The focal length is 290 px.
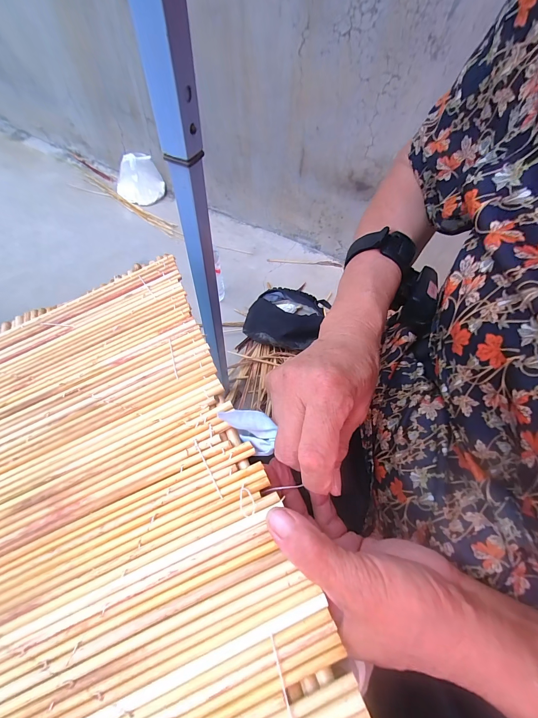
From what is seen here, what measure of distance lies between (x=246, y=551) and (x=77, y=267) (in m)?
1.138

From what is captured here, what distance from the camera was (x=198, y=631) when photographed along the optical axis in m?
0.164

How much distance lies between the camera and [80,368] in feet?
0.906

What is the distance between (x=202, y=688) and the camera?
6.00 inches

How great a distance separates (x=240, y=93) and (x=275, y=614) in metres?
1.160

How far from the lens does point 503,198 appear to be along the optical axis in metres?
0.160

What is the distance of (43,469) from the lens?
0.229m

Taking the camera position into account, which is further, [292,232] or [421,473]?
[292,232]

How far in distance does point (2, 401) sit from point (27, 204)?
1336mm

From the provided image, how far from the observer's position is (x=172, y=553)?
0.609ft

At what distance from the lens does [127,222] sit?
1.156m

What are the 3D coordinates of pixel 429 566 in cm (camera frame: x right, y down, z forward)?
(9.7, 12.5, 17.6)

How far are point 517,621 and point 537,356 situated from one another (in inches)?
5.66

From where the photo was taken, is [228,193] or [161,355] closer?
[161,355]

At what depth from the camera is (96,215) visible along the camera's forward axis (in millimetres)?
1179

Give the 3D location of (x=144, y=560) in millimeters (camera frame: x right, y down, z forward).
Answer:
(-80, 129, 186)

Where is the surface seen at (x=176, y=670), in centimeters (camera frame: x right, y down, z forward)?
(-5.0, 16.9, 15.8)

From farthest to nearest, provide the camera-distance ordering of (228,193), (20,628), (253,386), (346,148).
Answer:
1. (228,193)
2. (346,148)
3. (253,386)
4. (20,628)

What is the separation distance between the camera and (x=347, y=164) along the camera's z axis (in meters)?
0.855

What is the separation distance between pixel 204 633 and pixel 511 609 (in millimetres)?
173

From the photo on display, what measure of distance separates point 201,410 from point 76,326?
0.178 meters

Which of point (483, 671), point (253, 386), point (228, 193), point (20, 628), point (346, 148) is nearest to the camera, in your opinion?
point (483, 671)
